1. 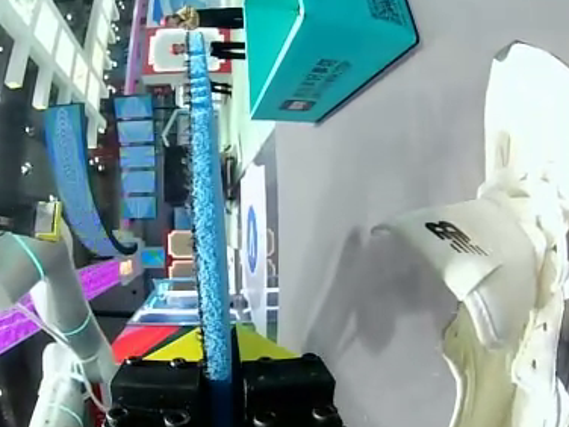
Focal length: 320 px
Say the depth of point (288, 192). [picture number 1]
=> 0.886 metres.
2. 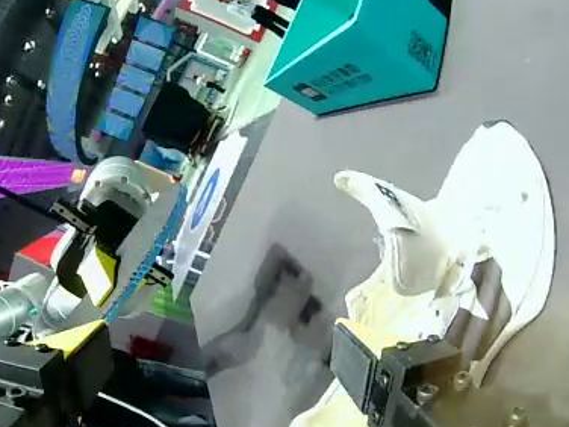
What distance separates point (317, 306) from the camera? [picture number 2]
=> 0.427 metres.
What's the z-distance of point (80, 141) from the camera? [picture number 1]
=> 5.992 metres.
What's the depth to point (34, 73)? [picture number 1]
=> 5.122 metres.
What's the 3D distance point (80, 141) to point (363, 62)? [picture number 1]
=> 7.403 metres.
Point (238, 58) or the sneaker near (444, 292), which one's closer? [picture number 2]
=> The sneaker near (444, 292).
